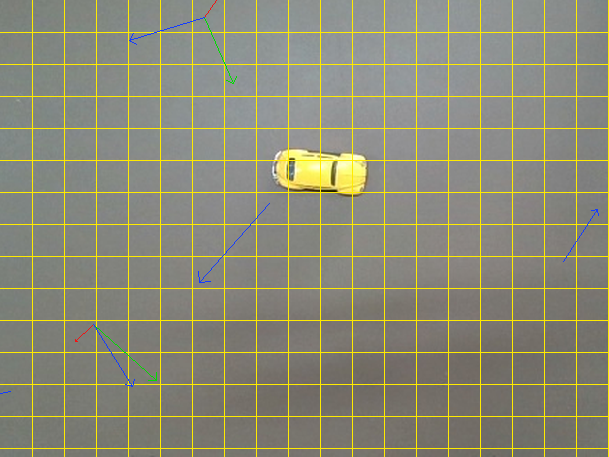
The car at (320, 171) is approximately four centimetres in width.
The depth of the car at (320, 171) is sixty-two centimetres.
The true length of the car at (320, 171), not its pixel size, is eleven centimetres.
